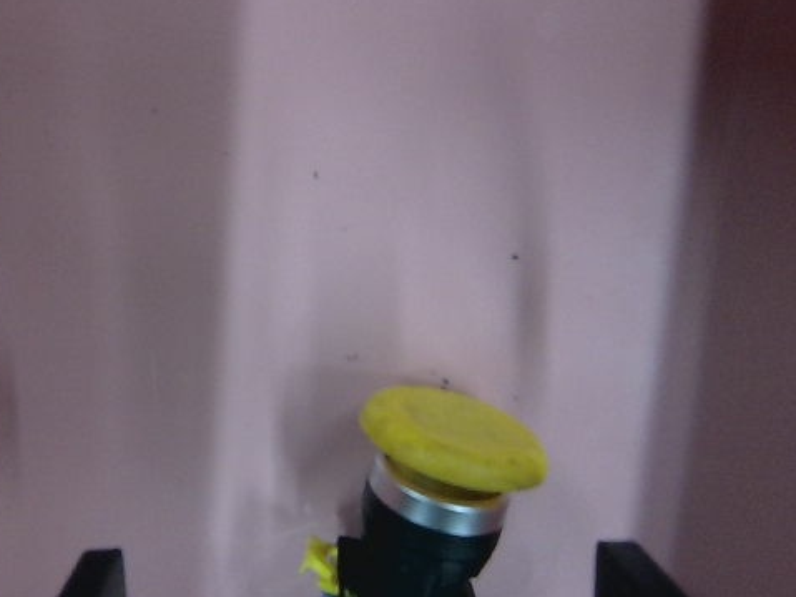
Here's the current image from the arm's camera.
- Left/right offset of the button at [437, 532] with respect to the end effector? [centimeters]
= right: 1.6
